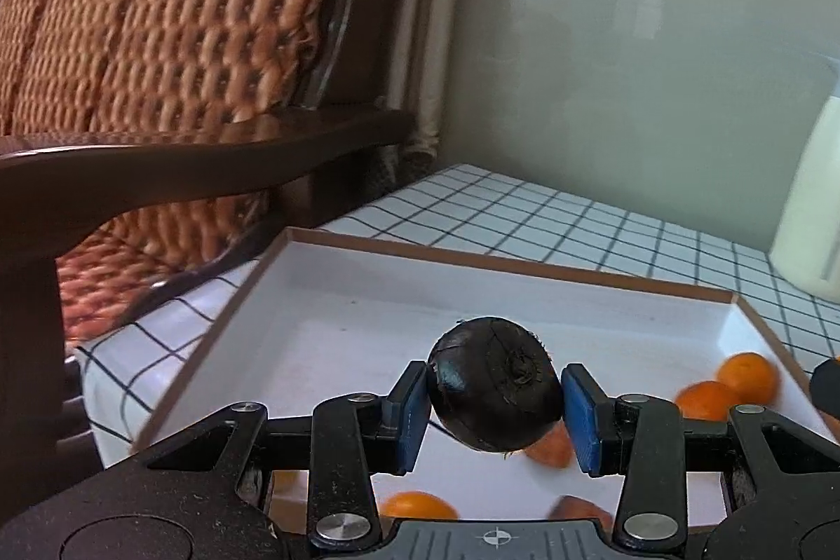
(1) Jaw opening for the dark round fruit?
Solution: ~0.035 meters
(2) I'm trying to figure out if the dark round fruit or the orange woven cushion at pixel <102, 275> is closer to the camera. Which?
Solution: the dark round fruit
